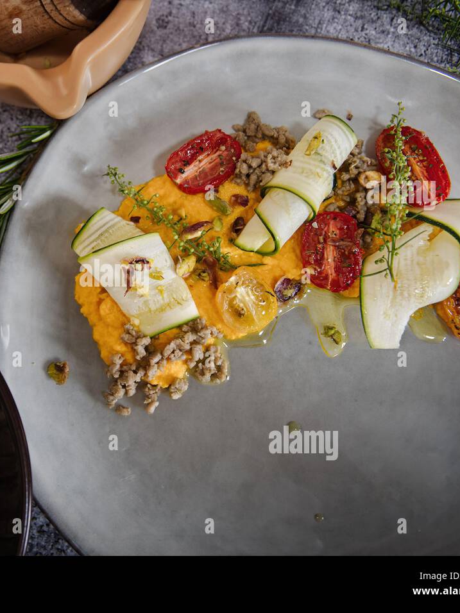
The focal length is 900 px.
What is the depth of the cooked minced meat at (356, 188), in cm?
42.5
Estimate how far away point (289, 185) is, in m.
0.41
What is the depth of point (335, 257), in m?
0.42
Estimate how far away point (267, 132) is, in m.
0.43
